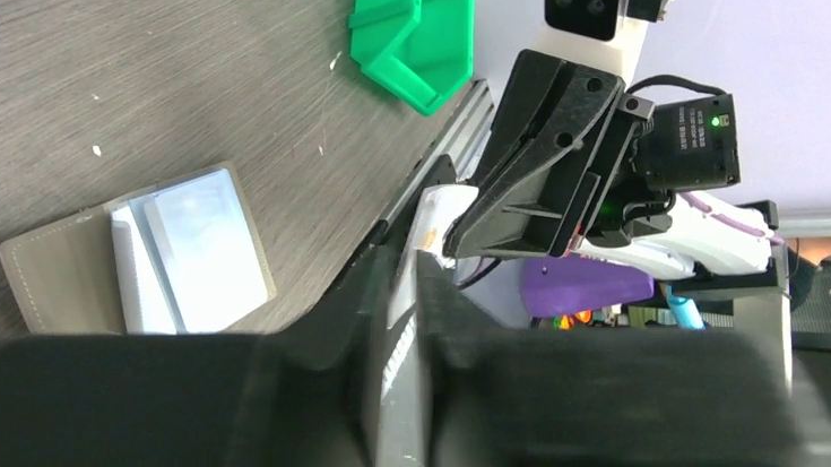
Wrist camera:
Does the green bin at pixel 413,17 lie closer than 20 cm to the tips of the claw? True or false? False.
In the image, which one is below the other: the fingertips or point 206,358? Point 206,358.
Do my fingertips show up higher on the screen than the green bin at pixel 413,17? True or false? False.
